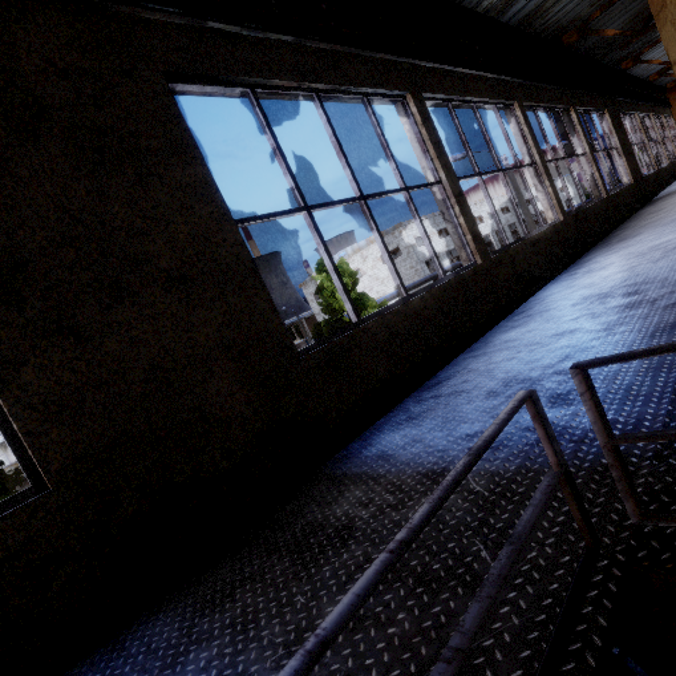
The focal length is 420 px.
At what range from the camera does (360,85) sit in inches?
215

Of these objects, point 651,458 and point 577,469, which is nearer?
point 651,458

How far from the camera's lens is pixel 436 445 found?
9.61 ft

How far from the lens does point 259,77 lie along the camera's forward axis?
14.4 feet

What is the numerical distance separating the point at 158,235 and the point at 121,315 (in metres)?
0.70

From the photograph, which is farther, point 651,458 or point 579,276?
point 579,276

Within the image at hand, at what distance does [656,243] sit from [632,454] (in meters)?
6.34

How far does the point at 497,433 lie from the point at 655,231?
29.5ft

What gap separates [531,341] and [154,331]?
357 centimetres

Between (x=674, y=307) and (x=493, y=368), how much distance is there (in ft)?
5.06

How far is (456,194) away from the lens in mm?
6308

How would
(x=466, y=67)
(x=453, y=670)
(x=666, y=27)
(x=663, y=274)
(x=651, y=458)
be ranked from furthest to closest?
1. (x=466, y=67)
2. (x=666, y=27)
3. (x=663, y=274)
4. (x=651, y=458)
5. (x=453, y=670)

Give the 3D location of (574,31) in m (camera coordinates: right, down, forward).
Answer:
(6.49, -8.35, 11.63)

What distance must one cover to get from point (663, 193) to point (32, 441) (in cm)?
2123

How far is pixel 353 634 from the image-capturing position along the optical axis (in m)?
1.57

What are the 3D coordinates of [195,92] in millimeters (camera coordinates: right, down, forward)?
(-1316, -2286, 4161)

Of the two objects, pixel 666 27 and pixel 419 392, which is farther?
pixel 666 27

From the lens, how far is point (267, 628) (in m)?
1.85

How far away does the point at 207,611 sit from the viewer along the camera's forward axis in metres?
2.23

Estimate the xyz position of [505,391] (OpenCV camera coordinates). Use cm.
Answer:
(135, 43, 333)

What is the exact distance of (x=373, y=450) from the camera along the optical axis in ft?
11.2

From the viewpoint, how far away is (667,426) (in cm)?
188

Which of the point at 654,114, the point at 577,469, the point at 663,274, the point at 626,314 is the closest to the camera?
the point at 577,469
